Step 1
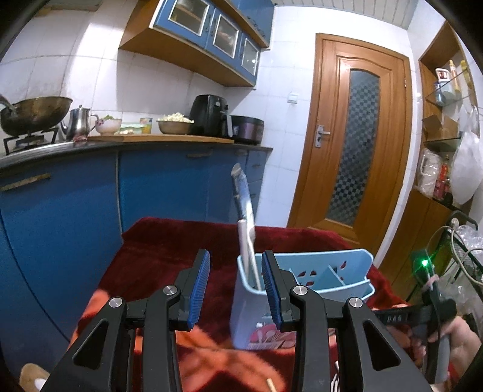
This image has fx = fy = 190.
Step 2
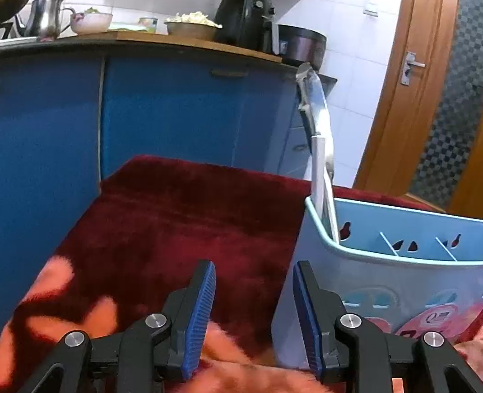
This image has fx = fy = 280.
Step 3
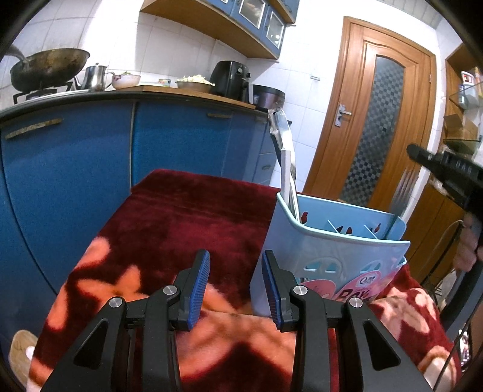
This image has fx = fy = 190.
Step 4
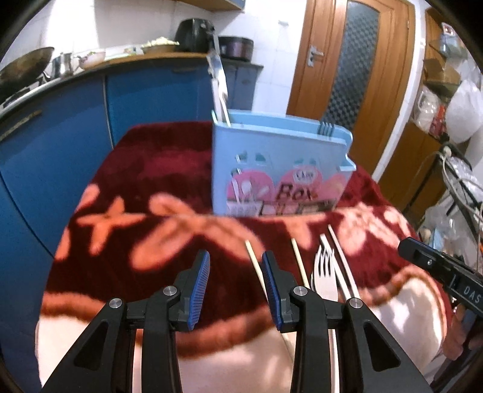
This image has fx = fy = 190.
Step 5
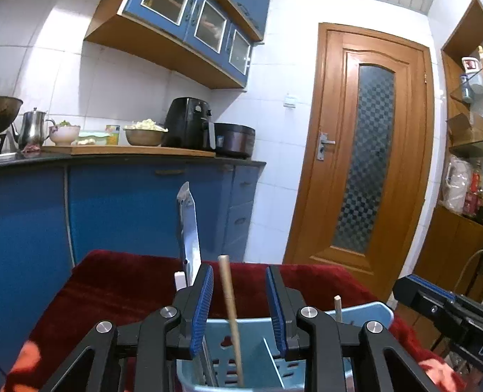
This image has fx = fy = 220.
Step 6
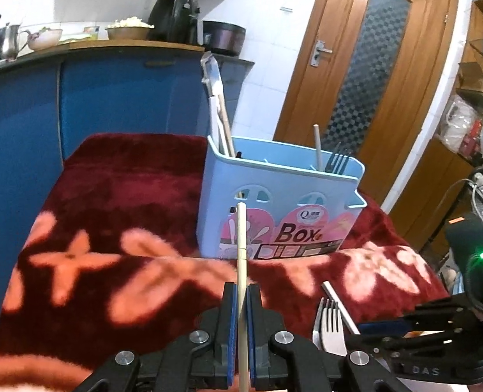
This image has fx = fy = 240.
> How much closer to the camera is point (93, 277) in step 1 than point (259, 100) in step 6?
105.1 centimeters
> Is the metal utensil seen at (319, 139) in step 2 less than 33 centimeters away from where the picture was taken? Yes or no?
yes
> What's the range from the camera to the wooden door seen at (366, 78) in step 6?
118.8 centimeters
